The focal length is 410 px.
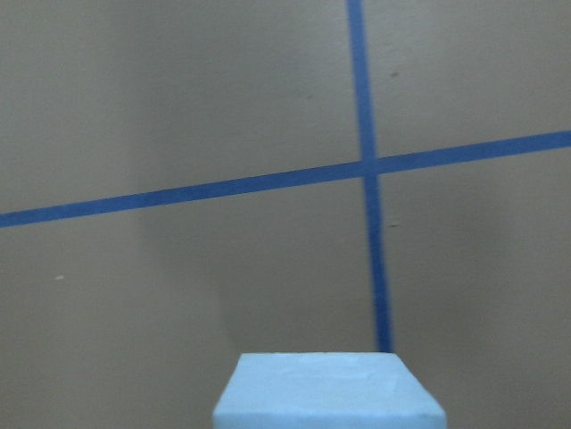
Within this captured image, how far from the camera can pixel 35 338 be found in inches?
11.12

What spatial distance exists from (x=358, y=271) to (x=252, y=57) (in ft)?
0.519

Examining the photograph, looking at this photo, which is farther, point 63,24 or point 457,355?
point 63,24

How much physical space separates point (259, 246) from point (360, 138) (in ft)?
0.314

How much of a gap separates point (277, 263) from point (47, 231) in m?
0.164

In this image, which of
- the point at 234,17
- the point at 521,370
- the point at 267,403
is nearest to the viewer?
the point at 267,403

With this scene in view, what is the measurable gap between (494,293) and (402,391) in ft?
0.515

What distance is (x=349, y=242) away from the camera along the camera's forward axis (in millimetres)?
260

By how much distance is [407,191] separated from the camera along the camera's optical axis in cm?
25.8

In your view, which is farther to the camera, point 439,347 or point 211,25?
point 211,25

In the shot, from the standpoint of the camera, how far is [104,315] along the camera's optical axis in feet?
0.910

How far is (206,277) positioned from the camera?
10.65 inches

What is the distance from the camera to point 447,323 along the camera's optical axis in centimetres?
24.9

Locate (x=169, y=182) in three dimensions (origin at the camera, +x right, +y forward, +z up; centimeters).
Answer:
(-7.9, 27.9, 2.0)

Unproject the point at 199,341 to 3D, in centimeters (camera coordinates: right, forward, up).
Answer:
(-5.6, 26.8, -8.4)

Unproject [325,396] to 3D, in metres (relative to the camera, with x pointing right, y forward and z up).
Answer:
(0.011, 0.115, -0.051)

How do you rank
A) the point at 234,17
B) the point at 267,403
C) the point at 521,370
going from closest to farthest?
the point at 267,403
the point at 521,370
the point at 234,17

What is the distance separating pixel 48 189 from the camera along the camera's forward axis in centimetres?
29.1

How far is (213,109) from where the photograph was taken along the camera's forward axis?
10.99 inches

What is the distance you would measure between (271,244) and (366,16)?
0.162 meters

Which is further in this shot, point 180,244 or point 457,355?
point 180,244

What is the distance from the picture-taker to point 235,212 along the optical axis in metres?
0.272

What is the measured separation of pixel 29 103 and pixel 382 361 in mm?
300
